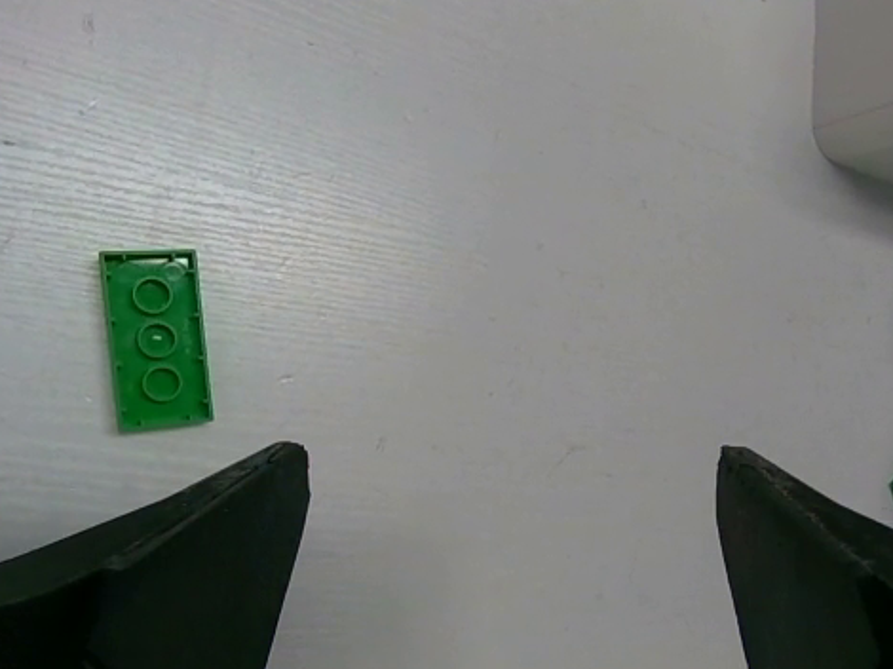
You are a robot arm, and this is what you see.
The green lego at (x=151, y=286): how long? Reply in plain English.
Physically, the green lego at (x=151, y=286) is about 6.5 cm in length.
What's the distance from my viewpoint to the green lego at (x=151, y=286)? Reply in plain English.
From the viewpoint of this photo, the green lego at (x=151, y=286) is 27.0 cm away.
